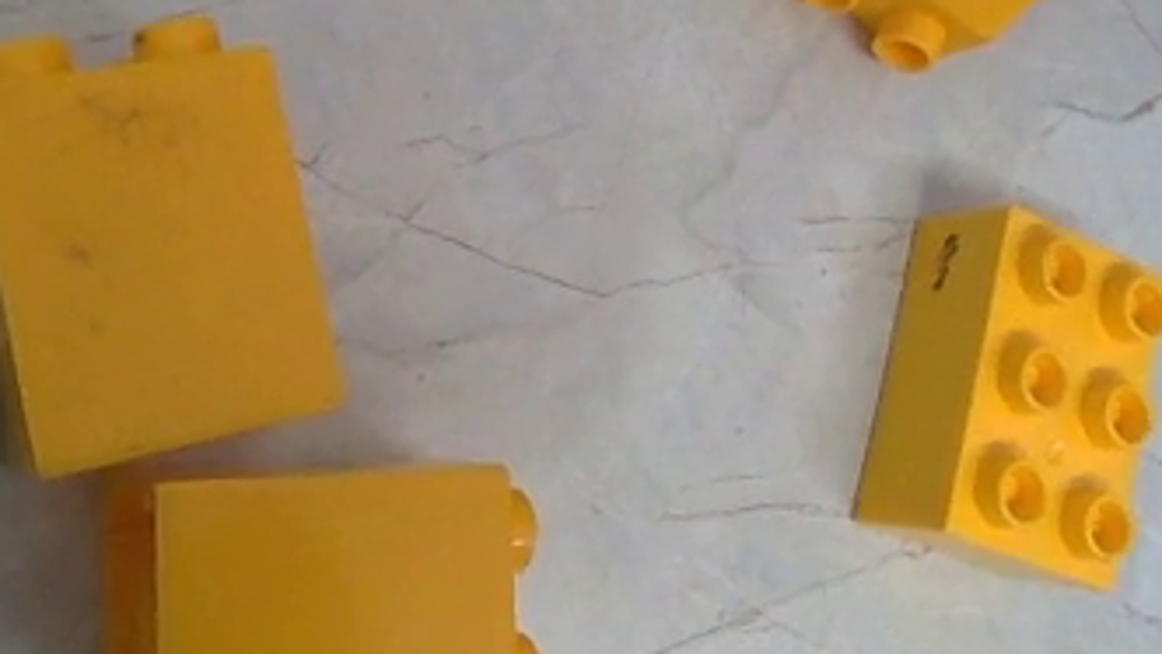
If objects in the photo were listed from top to bottom, which of the yellow lego at <1016, 393> or the yellow block brick at <309, 631> would come earlier?
Answer:
The yellow lego.
Would pulling the yellow lego at <1016, 393> toward the yellow block brick at <309, 631> mean dragging it to the left in the image?
Answer:
Yes.
Is it wrong to say the yellow lego at <1016, 393> isn't to the left of the yellow block brick at <309, 631>?
Answer:
No.
